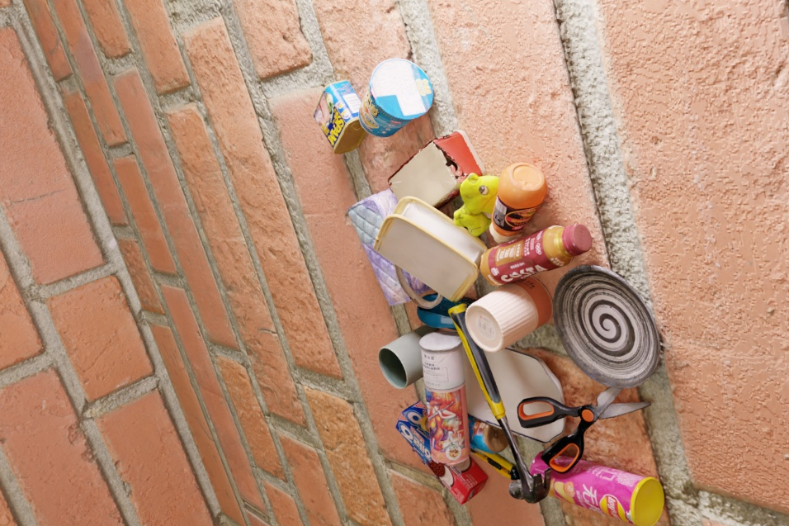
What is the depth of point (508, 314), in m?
1.085
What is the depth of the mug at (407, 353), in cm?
136.3
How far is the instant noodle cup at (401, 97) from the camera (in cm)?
116.0
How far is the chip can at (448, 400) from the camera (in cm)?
125.6
